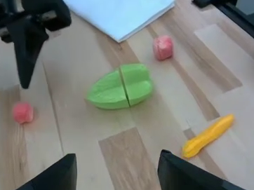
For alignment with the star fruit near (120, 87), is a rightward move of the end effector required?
yes
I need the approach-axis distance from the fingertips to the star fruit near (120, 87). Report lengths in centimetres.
~15.3 centimetres
